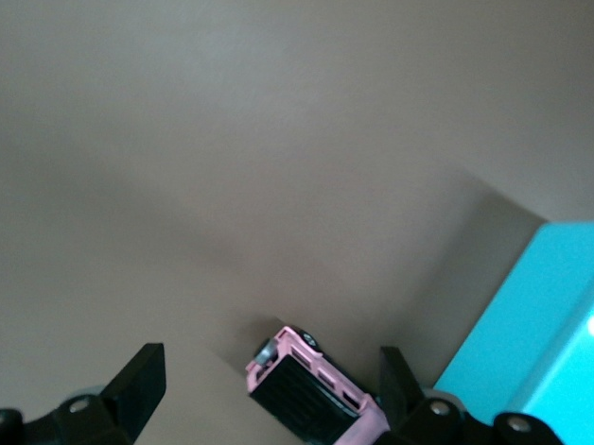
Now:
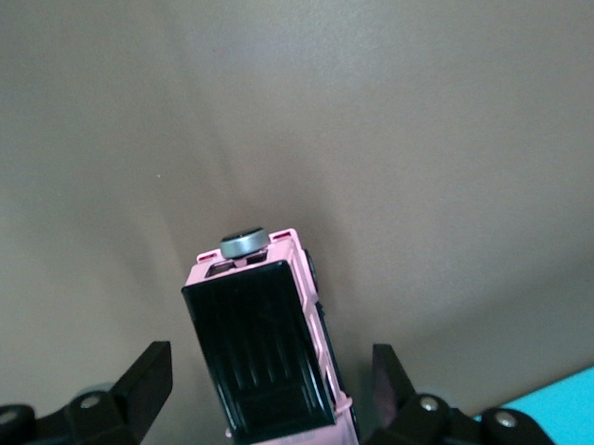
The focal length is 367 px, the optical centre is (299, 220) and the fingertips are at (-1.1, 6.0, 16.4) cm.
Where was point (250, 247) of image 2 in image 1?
[269, 352]
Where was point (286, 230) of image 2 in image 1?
[282, 328]
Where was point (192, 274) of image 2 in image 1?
[249, 383]
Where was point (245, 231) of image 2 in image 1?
[262, 344]
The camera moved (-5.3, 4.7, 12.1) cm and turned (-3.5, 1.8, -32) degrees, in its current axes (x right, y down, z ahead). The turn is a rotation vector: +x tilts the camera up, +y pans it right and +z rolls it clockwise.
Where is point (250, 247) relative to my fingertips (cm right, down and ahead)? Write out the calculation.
Match in image 1: (269, 352)
Lens distortion: small
Corrected for the turn = (269, 352) rotated by (3.5, -1.8, 32) degrees = (200, 291)
Disparity in x = 200 - 250 = -50 px
Pixels from centre = 200 - 299 = -99 px
Depth = (focal length × move right - pixels from centre × move ahead) / disparity = (367 × (-5.3) - (-99) × 12.1) / (-50) = (-1945.1 - (-1197.9)) / (-50) = -747.2 / (-50) = 14.9 cm
Right of the camera = (x - centre x) × depth / focal length = (250 - 299) × 14.9 / 367 = -2.0 cm
Down from the camera = (y - centre y) × depth / focal length = (247 - 220) × 14.9 / 367 = 1.1 cm
Offset = (right, down, depth) - fingertips = (-2.0, 1.1, 14.9) - (-1.1, 6.0, 16.4) = (-0.9, -4.9, -1.5) cm
Between the fingers? no
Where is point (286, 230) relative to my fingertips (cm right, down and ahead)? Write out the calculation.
Match in image 1: (282, 328)
Lens distortion: small
Corrected for the turn = (282, 328) rotated by (3.5, -1.8, 32) degrees = (223, 277)
Disparity in x = 223 - 286 = -63 px
Pixels from centre = 223 - 299 = -76 px
Depth = (focal length × move right - pixels from centre × move ahead) / disparity = (367 × (-5.3) - (-76) × 12.1) / (-63) = (-1945.1 - (-919.6)) / (-63) = -1025.5 / (-63) = 16.3 cm
Right of the camera = (x - centre x) × depth / focal length = (286 - 299) × 16.3 / 367 = -0.6 cm
Down from the camera = (y - centre y) × depth / focal length = (230 - 220) × 16.3 / 367 = 0.4 cm
Offset = (right, down, depth) - fingertips = (-0.6, 0.4, 16.3) - (-1.1, 6.0, 16.4) = (0.5, -5.6, -0.1) cm
Between the fingers? no
